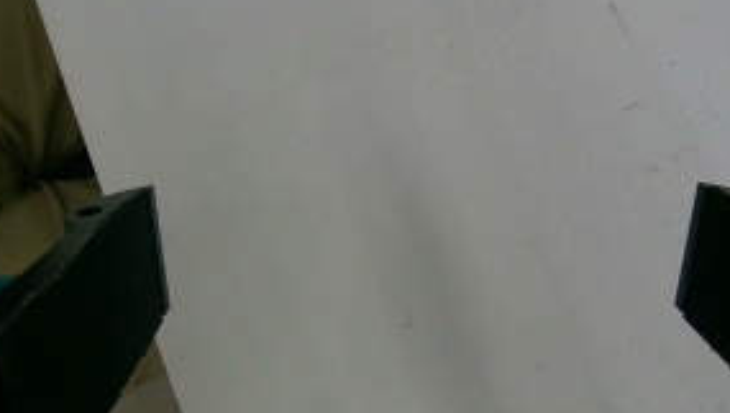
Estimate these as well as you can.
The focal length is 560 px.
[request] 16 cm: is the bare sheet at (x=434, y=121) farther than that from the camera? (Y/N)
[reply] Y
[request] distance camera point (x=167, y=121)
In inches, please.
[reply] 9.7 in
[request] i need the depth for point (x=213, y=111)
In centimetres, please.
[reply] 24.4 cm
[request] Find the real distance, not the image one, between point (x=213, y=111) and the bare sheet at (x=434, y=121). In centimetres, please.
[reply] 9.7 cm
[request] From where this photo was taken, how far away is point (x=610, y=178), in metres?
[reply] 0.225 m
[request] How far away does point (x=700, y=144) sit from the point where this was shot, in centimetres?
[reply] 22.2 cm
